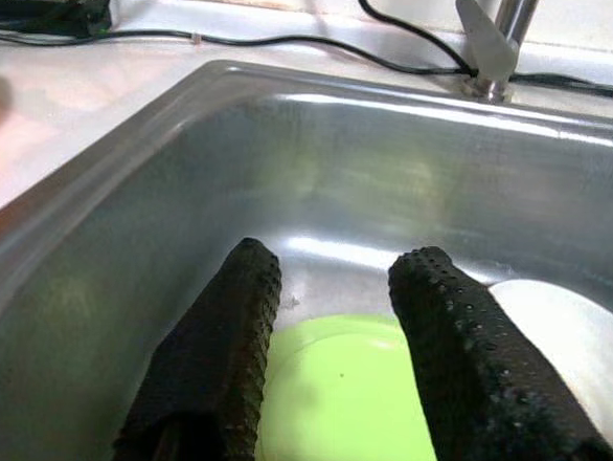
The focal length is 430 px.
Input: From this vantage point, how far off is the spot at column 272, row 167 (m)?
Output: 0.391
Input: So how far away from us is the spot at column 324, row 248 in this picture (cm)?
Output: 44.8
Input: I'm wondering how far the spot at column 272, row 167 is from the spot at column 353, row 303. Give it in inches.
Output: 6.2
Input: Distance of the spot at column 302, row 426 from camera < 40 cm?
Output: Yes.
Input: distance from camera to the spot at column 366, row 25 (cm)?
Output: 43.4
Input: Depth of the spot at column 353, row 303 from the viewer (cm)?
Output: 42.6
